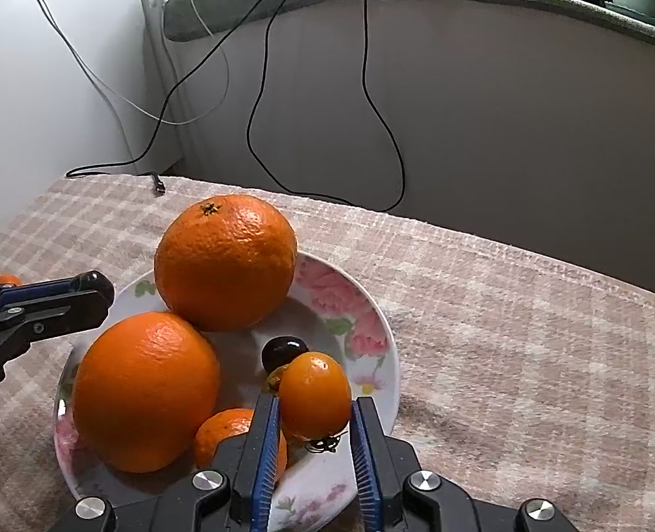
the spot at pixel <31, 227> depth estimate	361 mm.
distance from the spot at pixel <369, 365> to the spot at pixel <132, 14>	682 mm.
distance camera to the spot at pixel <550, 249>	535 mm.
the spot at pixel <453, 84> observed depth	445 mm.
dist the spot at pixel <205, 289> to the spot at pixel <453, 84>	432 mm.
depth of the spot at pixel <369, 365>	174 mm.
